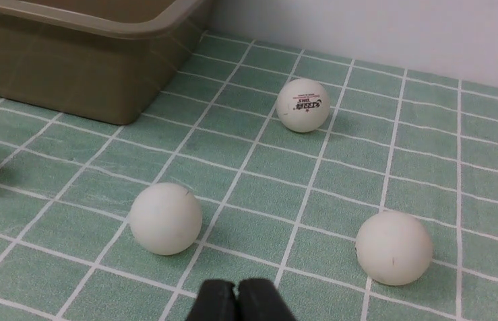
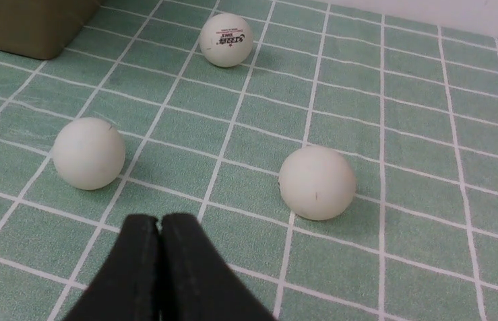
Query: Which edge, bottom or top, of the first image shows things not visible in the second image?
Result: top
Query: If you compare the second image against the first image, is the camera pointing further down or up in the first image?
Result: up
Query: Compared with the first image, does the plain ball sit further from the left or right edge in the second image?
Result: right
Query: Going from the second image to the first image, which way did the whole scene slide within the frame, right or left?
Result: right
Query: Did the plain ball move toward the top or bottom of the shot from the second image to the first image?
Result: bottom
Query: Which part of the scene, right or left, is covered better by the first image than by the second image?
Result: left
